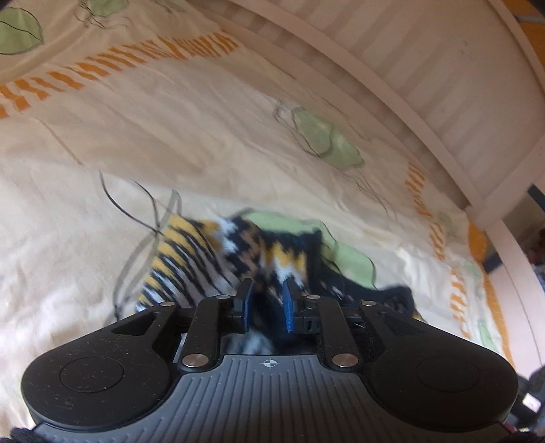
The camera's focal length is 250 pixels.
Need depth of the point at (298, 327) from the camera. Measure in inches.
Around 3.7 inches.
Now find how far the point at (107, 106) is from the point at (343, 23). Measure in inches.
Around 34.3 inches.
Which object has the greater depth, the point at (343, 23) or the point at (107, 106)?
The point at (343, 23).
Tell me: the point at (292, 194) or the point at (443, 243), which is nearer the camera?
The point at (292, 194).
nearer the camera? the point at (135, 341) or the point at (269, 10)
The point at (135, 341).
